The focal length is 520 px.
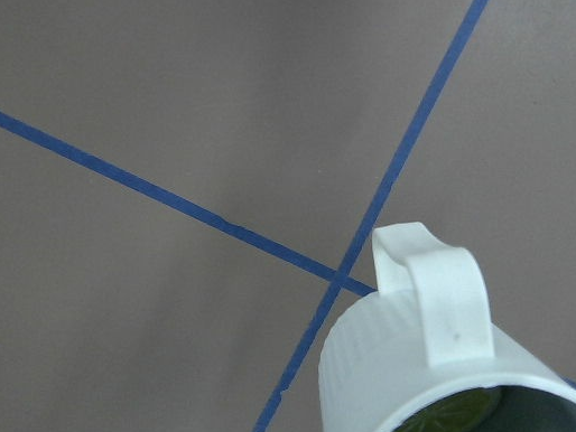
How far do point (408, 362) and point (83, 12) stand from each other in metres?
0.331

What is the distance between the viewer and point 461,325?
0.473 ft

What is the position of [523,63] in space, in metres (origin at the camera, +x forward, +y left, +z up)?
(0.378, -0.174, 0.113)

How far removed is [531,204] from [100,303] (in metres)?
0.337

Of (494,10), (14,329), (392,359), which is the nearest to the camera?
(392,359)

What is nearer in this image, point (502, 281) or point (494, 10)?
point (494, 10)

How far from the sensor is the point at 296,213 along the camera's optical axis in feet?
1.282

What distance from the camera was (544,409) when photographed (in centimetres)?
17.3

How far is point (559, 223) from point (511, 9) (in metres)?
0.166

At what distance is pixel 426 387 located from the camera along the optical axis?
13.6cm

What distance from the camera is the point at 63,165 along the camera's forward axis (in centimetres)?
37.8

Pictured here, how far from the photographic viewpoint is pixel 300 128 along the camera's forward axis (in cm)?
38.0

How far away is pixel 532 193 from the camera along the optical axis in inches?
15.54

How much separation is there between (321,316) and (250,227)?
3.49 inches

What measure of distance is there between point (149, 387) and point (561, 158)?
36.3 centimetres

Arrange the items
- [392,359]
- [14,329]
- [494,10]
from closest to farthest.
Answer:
[392,359]
[494,10]
[14,329]

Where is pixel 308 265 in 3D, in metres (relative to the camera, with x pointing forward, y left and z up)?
(0.398, -0.016, -0.038)

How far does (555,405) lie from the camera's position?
17.1 centimetres

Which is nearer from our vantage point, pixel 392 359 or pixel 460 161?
pixel 392 359

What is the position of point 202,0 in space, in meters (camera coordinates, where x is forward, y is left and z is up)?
(0.362, 0.060, 0.151)

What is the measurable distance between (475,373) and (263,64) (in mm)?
285

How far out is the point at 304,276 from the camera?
1.310 ft

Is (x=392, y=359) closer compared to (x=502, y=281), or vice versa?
(x=392, y=359)
